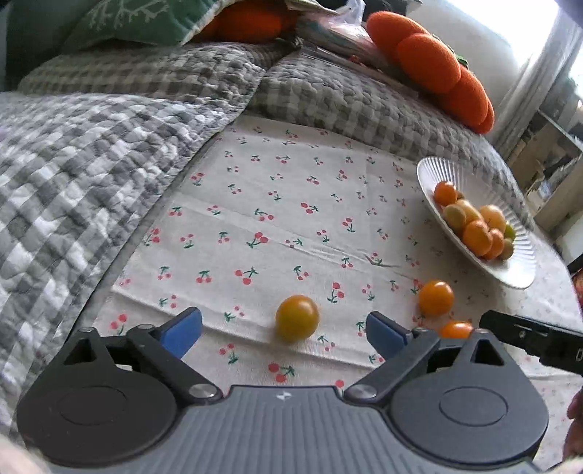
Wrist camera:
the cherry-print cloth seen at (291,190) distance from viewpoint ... 10.7 inches
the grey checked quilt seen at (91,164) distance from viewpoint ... 6.4 inches
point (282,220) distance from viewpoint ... 9.6 inches
